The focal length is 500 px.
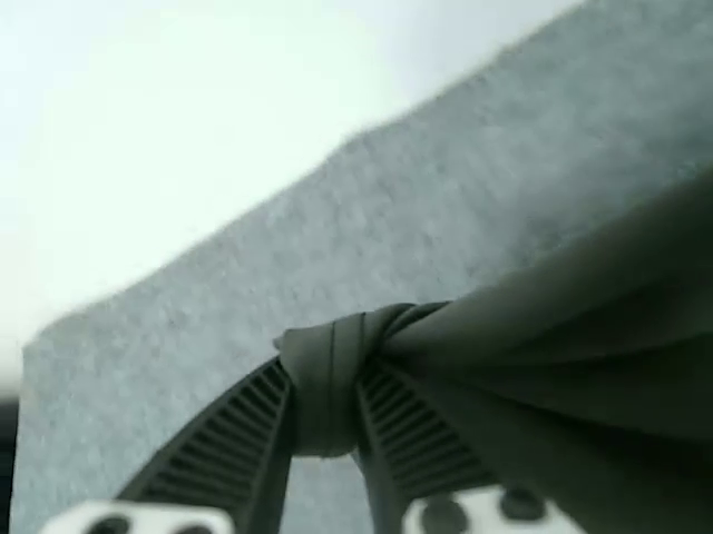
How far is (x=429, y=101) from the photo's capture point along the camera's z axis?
0.324 meters

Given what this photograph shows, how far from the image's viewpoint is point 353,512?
262 mm

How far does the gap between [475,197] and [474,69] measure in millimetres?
88

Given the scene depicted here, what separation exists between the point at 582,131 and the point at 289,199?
0.193 metres

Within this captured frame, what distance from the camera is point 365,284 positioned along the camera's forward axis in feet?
0.996

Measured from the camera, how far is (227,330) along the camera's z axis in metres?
0.348

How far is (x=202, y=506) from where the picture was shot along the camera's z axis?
0.078 meters

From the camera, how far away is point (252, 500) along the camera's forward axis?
8.2 cm

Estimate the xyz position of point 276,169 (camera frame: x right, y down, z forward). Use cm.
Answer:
(-5.5, -7.0, 35.8)

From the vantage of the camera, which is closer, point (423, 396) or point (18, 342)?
point (423, 396)

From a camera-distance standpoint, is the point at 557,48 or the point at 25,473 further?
the point at 25,473

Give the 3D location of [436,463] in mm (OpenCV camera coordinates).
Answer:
(14, 35, 89)

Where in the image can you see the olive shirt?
(333, 362)

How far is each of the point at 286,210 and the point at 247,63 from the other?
0.346 ft

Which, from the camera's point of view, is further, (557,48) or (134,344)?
(134,344)

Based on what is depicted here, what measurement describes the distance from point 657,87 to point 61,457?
47.1 cm

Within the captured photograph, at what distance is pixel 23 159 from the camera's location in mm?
297

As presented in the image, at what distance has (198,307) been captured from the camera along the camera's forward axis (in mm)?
370
